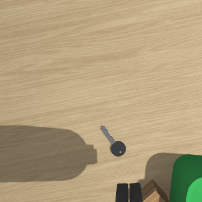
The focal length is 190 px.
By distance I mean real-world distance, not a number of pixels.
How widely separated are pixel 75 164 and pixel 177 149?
137mm

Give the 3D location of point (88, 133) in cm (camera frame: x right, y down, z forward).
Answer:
(-1.6, 4.3, 25.5)

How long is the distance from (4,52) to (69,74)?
0.086 m

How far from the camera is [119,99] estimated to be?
9.67 inches

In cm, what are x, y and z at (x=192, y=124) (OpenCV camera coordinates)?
(12.0, 3.1, 23.3)

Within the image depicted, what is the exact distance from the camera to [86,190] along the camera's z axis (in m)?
0.261

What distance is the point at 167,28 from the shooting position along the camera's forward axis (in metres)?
0.230

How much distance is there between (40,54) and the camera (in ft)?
0.846

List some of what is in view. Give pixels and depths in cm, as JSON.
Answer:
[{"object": "key", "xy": [115, 145], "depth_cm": 24.7}, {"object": "cube", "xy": [153, 193], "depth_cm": 21.8}]

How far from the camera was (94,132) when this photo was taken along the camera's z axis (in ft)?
0.832

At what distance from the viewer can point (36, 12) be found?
0.836 ft

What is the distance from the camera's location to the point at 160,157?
242 mm

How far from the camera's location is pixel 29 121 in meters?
0.266
